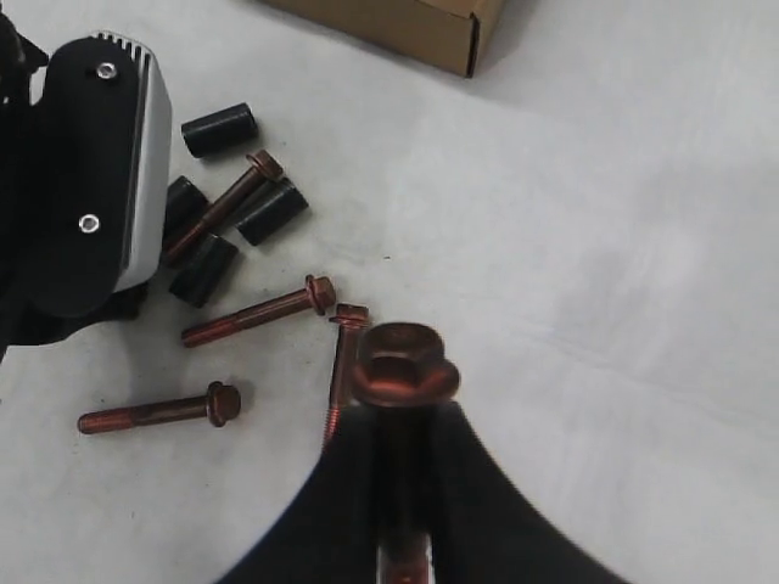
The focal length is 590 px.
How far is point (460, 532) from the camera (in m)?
0.076
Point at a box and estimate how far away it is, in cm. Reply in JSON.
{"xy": [444, 33], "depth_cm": 24.5}
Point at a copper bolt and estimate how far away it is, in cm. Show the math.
Location: (318, 297)
Endpoints: (203, 345), (333, 287)
Apparent span = √((333 - 203)² + (345 - 287)²) = 142 px
True span ≈ 6.2 cm
Distance from the camera = focal length · true span / apparent span = 590 · 6.2 / 142 = 25.8 cm
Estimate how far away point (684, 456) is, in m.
0.239
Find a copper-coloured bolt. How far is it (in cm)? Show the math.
Location: (353, 319)
Endpoints: (325, 426), (353, 306)
Apparent span = √((353 - 325)² + (426 - 306)²) = 123 px
True span ≈ 5.2 cm
Distance from the camera = focal length · true span / apparent span = 590 · 5.2 / 123 = 24.9 cm
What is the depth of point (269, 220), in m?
0.256
